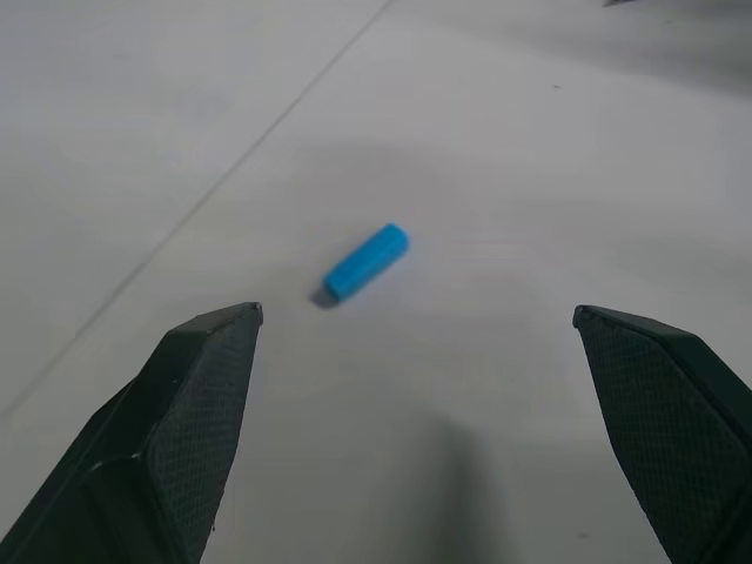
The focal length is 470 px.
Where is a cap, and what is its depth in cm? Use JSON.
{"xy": [366, 260], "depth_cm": 15.4}
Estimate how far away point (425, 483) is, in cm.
11.4
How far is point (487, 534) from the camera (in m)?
0.106
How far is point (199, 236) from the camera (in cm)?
17.6
